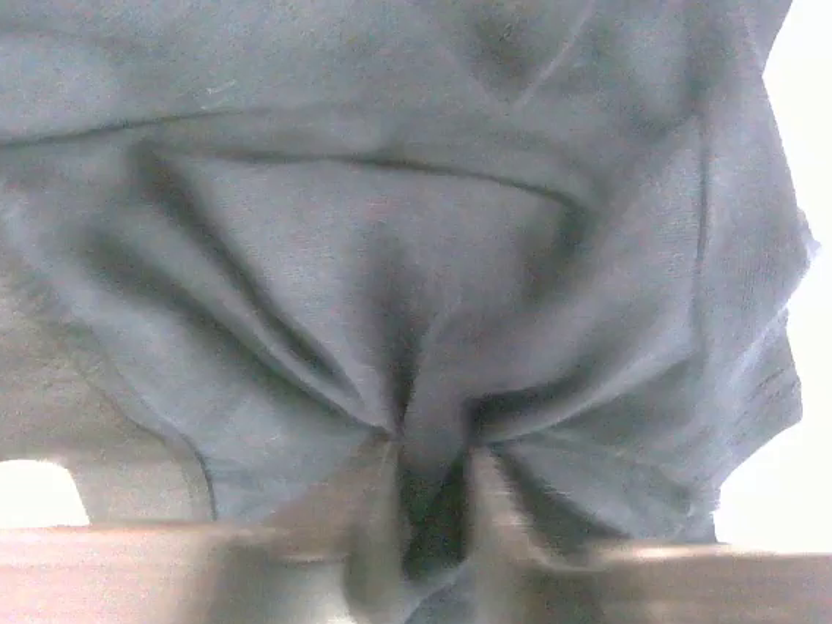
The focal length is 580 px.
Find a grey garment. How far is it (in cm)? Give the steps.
Position in the image: (448, 226)
Endpoints: (34, 292), (791, 292)
Apparent size = 791 - 34 = 757 px
Physical size ≈ 17.2 cm
Distance = focal length × physical size / apparent size = 580 × 17.2 / 757 = 13.2 cm
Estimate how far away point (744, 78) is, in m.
0.112
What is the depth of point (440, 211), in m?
0.124
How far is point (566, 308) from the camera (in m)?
0.127
